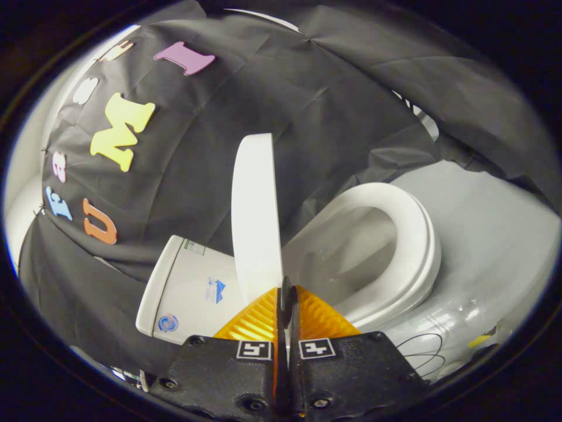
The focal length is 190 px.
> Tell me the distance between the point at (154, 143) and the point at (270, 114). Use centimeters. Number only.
58.4
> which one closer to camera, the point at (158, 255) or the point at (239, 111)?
point at (239, 111)
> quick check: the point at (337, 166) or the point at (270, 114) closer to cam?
point at (270, 114)
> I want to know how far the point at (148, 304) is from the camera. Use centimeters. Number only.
28.3
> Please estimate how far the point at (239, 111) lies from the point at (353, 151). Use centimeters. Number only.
63.0
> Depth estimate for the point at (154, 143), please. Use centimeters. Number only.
69.7
